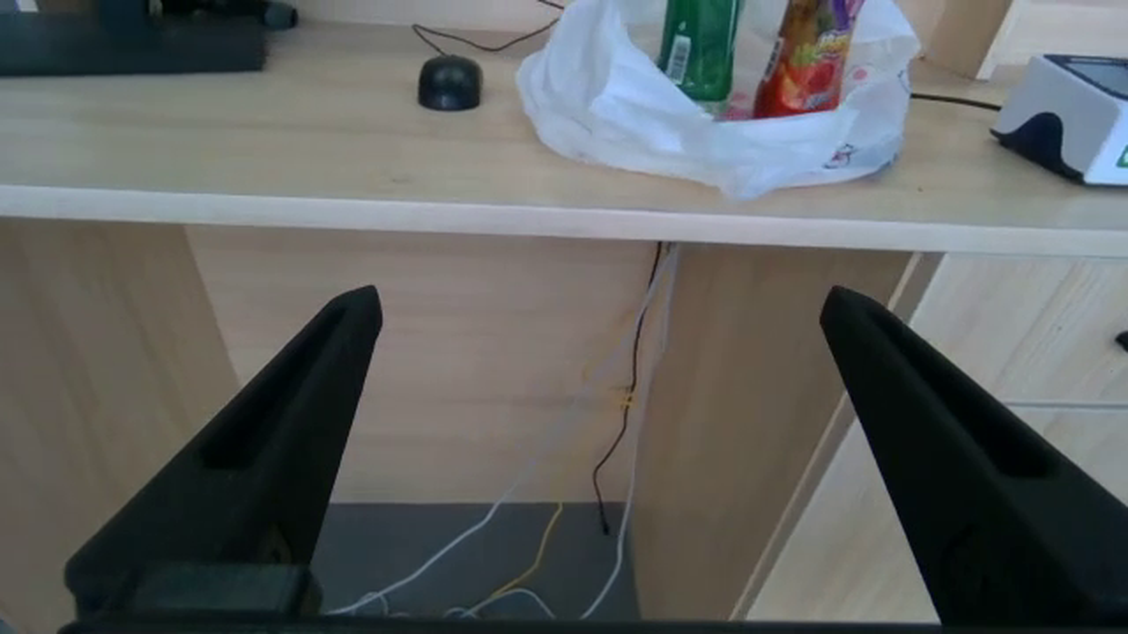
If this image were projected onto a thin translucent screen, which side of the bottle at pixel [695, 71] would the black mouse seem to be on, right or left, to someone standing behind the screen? Right.
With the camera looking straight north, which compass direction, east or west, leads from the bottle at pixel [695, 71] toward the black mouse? West.
